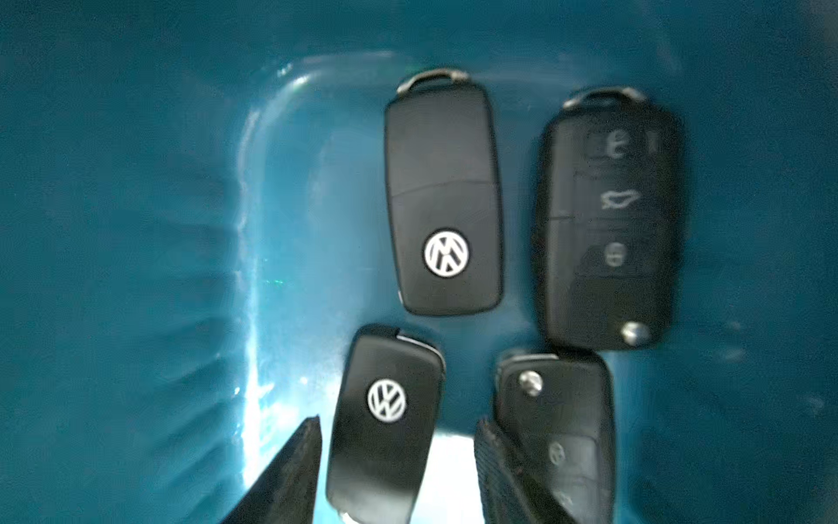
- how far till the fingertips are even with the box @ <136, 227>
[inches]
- 0.4 in
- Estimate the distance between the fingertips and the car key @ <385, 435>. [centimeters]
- 0.9 cm
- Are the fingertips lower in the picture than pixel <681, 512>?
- nope
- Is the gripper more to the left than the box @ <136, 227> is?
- nope
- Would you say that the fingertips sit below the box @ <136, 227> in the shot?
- yep
